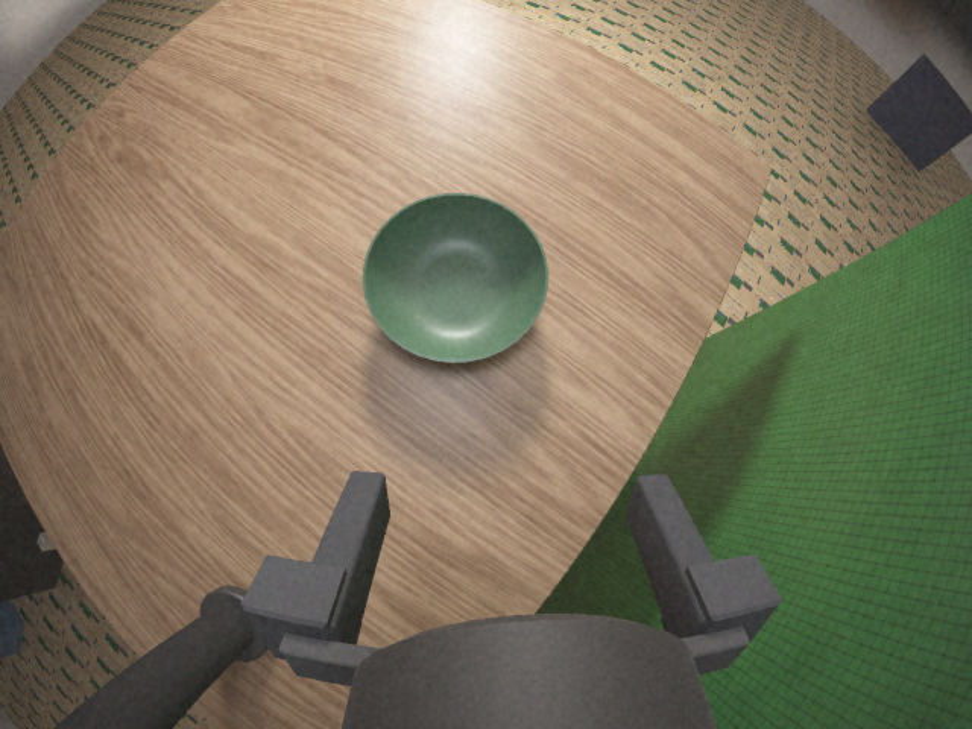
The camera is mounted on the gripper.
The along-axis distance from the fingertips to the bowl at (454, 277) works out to 13.1 in.
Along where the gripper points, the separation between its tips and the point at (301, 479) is 8.1 in.
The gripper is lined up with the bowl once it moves 1.7 in left and 0.6 in up.
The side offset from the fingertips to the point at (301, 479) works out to 7.8 in left.
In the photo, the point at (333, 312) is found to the left of the gripper.
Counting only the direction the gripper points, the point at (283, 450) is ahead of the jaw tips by 8.7 in.
